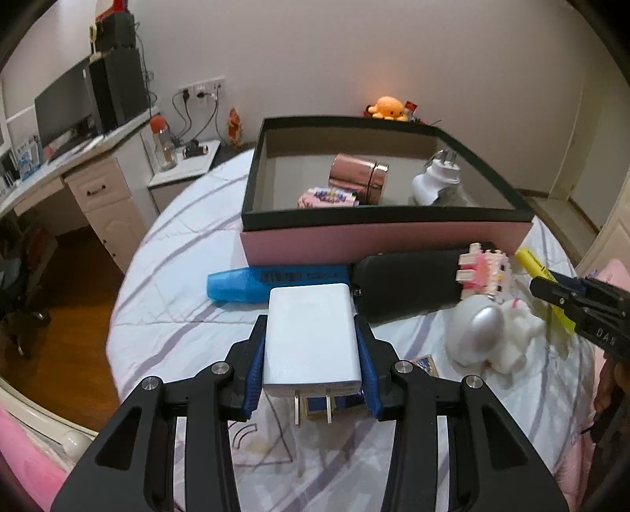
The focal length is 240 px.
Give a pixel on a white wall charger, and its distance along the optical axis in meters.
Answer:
(313, 339), 0.091 meters

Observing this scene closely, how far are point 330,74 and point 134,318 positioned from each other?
131.0cm

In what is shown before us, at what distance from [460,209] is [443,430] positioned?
0.498ft

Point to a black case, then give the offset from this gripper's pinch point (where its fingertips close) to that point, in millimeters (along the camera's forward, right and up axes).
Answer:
[410, 286], offset (20, 67, 17)

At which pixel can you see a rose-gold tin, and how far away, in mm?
(360, 179), 208 mm

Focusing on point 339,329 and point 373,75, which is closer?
point 339,329

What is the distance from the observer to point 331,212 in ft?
0.487

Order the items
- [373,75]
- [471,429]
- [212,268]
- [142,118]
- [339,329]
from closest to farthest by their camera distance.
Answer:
[471,429]
[339,329]
[212,268]
[142,118]
[373,75]

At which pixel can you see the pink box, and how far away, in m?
[386,240], 0.167 m

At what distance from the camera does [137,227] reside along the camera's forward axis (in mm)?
834

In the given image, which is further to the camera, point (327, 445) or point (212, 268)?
point (212, 268)

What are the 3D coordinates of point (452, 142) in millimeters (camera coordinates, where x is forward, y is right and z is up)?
(284, 213, 173)

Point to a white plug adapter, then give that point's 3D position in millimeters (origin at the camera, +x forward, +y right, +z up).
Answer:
[435,179], at (206, 124, 78)

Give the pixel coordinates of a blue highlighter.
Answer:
(272, 282)

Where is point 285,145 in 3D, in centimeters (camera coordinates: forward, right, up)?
(31.8, -3.3, 16.1)

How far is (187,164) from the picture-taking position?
3.069 feet

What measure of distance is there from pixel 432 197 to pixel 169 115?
1318mm

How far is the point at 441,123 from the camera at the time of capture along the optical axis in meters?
1.227

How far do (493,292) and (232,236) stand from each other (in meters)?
0.218

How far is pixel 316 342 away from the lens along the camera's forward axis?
0.294 feet

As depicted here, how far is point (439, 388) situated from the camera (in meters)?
0.065

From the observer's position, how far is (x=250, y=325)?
0.154 metres

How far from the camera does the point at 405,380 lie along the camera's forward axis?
0.067m
